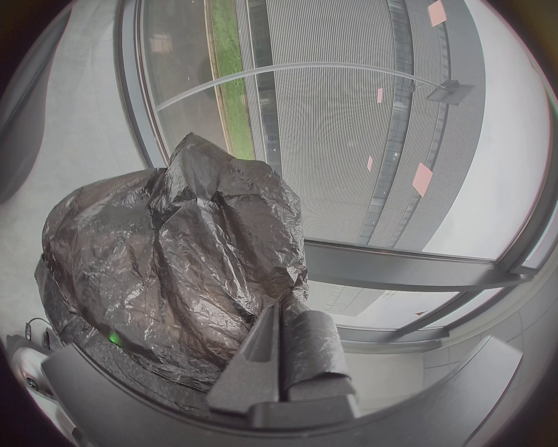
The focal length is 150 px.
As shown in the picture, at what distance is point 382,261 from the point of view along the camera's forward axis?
543mm

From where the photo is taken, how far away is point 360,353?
115.5 centimetres

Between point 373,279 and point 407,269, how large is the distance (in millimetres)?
176

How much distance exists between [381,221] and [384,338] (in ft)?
5.020

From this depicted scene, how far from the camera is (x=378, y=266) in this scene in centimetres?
53.0

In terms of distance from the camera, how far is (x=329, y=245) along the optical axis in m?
0.622

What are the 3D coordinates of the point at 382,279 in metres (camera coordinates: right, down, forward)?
(0.402, 0.216, 0.493)

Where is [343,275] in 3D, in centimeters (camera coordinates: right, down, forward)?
(24.5, 19.7, 52.9)

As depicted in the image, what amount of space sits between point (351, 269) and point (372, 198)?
0.288m

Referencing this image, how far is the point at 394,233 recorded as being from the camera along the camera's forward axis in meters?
0.555

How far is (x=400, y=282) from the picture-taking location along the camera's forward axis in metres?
0.472

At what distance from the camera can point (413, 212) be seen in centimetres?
53.4

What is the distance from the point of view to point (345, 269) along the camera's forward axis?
1.783ft

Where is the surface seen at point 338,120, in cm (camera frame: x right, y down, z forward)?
(17.6, -30.6, 37.2)

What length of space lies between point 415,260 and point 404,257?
0.060 m

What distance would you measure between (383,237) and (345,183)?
29.9cm

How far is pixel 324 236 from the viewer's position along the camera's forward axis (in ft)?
2.054

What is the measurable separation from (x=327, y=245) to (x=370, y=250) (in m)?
0.190
